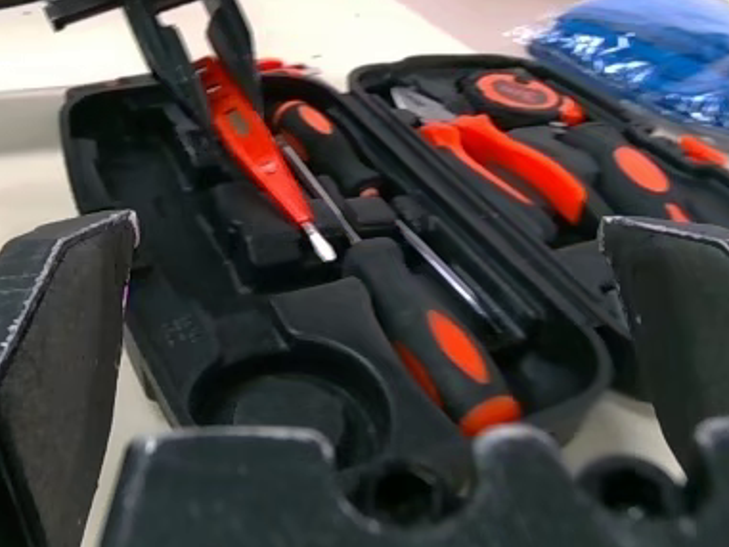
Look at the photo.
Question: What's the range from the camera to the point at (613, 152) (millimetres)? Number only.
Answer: 366

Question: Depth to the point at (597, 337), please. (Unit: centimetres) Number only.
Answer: 25.8

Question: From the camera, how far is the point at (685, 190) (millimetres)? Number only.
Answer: 363

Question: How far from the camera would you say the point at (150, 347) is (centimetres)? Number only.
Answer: 23.1

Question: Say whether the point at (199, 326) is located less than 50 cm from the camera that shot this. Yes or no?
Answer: yes

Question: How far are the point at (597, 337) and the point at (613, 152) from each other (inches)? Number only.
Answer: 5.5

